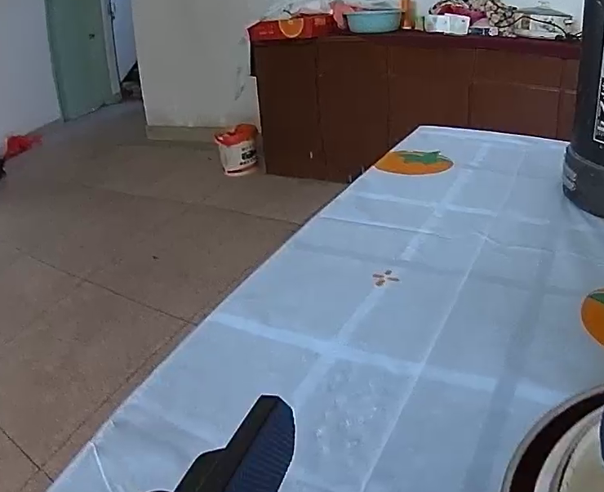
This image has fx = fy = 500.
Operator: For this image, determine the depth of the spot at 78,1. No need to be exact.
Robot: 499 centimeters.
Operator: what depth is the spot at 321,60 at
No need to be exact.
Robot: Its depth is about 239 centimeters.
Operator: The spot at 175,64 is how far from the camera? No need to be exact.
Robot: Roughly 350 centimeters.
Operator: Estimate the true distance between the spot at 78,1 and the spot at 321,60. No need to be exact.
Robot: approx 429 centimeters
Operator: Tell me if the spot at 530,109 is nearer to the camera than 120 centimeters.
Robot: No.
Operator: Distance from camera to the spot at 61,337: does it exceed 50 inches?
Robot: Yes.
